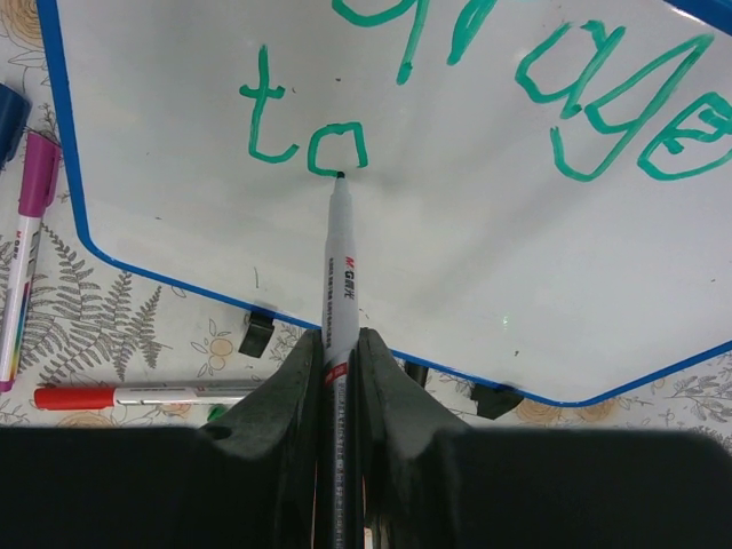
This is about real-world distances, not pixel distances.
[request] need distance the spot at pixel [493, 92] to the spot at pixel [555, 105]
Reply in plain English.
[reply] Measured in 3D, the distance from the spot at pixel [493, 92] to the spot at pixel [555, 105] is 0.018 m.
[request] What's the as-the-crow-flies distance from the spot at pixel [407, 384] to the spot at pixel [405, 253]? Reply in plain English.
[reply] A string stretched from the spot at pixel [407, 384] to the spot at pixel [405, 253] would measure 0.114 m.
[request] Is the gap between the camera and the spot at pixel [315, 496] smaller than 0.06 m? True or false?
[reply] False.
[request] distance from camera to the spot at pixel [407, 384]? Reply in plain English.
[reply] The spot at pixel [407, 384] is at a depth of 0.101 m.
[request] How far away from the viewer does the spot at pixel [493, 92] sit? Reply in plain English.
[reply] The spot at pixel [493, 92] has a depth from the camera of 0.143 m.
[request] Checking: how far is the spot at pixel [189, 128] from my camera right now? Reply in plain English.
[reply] The z-distance from the camera to the spot at pixel [189, 128] is 0.168 m.
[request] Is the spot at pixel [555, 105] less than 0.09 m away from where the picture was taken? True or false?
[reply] False.
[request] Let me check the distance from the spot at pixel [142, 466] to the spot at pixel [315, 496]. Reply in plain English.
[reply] A string stretched from the spot at pixel [142, 466] to the spot at pixel [315, 496] would measure 0.074 m.
